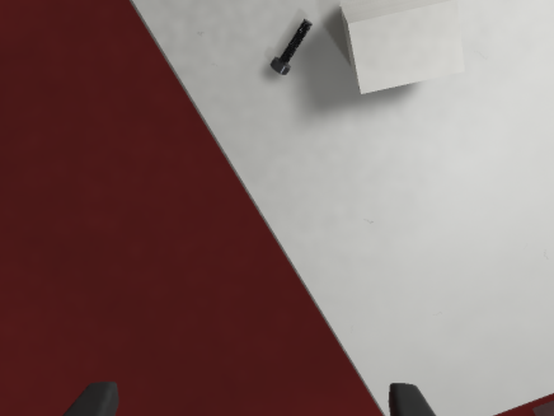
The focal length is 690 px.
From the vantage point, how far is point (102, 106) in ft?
4.46

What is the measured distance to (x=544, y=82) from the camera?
412mm

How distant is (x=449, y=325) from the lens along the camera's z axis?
502 mm

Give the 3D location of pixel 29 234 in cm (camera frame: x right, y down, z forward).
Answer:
(-52.9, 5.7, 150.2)

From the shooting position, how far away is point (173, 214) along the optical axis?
4.863ft

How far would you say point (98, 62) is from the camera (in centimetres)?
131.8

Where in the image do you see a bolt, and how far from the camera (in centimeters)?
[290,50], 39.3 centimeters

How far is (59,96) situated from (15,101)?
85mm

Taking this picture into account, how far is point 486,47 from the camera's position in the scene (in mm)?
401

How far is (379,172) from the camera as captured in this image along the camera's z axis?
441mm

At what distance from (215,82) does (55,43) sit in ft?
3.26

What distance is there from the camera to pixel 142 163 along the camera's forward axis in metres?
1.42

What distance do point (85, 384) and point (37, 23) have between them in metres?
0.88

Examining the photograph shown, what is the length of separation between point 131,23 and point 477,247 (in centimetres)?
98.0

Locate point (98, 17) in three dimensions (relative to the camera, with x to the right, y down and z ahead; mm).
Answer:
(-329, -351, 1275)
